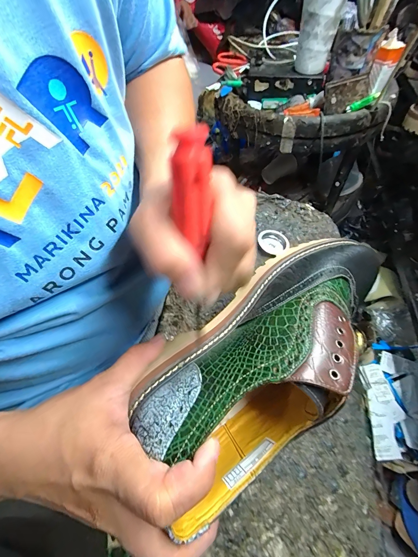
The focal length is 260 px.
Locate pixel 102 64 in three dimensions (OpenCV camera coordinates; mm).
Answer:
(-72, -144, 175)

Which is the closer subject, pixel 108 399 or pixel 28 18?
pixel 28 18

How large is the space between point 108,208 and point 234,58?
2.393 feet

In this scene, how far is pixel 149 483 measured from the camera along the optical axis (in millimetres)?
132

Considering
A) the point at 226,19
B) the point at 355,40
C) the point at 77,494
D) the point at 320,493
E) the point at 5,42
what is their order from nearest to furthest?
the point at 5,42 → the point at 77,494 → the point at 320,493 → the point at 355,40 → the point at 226,19

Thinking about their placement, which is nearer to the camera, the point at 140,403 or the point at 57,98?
the point at 57,98

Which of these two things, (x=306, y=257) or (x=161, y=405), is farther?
(x=306, y=257)

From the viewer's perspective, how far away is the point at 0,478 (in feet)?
0.521

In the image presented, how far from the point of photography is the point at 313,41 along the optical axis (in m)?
0.491

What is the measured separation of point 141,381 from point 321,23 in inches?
25.87

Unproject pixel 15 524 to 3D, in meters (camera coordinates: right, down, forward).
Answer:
(-0.446, 0.567, 0.597)

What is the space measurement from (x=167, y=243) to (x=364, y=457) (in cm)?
29.8

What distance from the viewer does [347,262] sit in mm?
248

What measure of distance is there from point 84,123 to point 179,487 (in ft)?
0.715

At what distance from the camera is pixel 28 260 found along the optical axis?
0.557 ft

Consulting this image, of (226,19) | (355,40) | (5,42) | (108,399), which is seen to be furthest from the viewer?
(226,19)

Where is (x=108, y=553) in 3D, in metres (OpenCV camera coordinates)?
(-0.217, 0.595, 0.562)

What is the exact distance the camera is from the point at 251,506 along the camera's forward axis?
233mm

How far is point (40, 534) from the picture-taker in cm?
59.1

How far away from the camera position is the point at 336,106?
516 millimetres

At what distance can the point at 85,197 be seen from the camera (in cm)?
17.9

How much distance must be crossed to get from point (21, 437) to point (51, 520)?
2.290ft

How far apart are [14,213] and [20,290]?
0.166 ft
